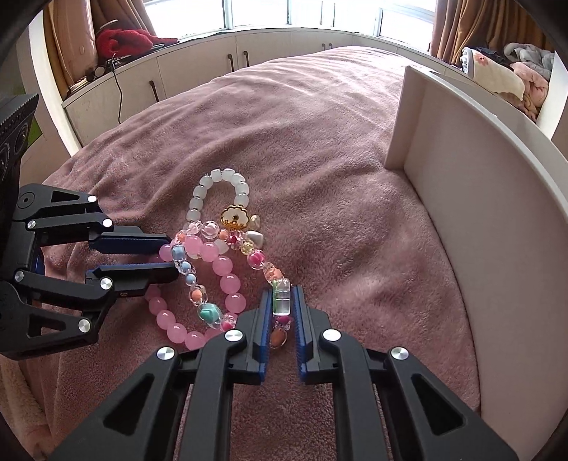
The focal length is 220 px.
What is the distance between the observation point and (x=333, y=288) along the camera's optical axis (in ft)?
0.384

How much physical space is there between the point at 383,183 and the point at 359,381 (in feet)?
0.485

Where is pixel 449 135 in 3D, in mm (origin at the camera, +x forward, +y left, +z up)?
(100, -104, 61)

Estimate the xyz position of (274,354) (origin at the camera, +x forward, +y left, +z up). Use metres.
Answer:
(0.099, 0.005, -0.063)

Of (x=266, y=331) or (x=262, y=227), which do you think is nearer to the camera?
(x=266, y=331)

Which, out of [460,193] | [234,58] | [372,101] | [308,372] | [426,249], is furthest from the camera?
[234,58]

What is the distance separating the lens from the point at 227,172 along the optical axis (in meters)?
0.167

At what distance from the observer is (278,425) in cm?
7.5

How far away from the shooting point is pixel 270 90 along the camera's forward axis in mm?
249

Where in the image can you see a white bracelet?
(198,203)

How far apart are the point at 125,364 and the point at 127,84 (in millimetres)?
803

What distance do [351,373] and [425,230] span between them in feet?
0.395

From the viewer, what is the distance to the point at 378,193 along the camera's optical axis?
154 millimetres

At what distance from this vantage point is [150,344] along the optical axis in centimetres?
9.9

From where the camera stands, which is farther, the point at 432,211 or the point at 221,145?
the point at 221,145

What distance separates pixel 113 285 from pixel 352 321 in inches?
5.21

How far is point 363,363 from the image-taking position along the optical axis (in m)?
0.060

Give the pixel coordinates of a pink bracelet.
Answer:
(230, 281)

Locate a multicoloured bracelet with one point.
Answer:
(262, 260)

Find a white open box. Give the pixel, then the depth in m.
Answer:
[463,213], 0.103 m

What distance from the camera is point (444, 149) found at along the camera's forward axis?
10.9 centimetres
